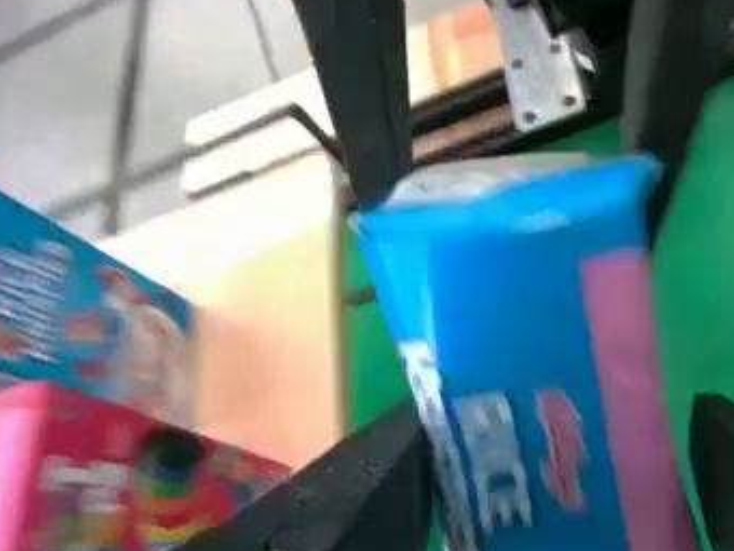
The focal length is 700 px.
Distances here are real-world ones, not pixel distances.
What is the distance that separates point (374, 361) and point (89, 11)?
109.86 inches

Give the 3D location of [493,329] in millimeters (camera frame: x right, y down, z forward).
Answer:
(15, 7, 84)

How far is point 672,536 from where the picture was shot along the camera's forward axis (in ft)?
0.284

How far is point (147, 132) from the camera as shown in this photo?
2335mm

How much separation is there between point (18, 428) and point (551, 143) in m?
0.385

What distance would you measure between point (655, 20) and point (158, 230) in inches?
14.23

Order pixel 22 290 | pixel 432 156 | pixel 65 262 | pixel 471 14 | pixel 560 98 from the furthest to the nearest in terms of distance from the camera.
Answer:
pixel 471 14
pixel 432 156
pixel 560 98
pixel 65 262
pixel 22 290

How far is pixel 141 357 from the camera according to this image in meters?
0.340

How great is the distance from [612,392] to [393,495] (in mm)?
29

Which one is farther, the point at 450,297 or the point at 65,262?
the point at 65,262

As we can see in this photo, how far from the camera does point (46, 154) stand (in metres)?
2.562

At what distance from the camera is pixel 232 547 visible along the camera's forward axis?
2.49 inches

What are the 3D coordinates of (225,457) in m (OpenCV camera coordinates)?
(-0.051, 0.068, 0.273)

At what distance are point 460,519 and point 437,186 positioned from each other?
0.148 feet

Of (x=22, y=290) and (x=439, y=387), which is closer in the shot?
(x=439, y=387)

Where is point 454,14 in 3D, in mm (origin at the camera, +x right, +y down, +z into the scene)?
(76, -223, 601)

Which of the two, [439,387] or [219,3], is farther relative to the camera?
[219,3]

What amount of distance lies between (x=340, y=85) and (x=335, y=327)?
226 mm

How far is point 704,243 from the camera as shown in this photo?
0.400 metres

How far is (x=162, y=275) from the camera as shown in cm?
40.6

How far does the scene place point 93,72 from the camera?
2.660 m

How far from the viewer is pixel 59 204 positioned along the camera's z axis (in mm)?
2395

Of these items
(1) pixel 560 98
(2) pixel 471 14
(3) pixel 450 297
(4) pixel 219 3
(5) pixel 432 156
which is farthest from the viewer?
(4) pixel 219 3
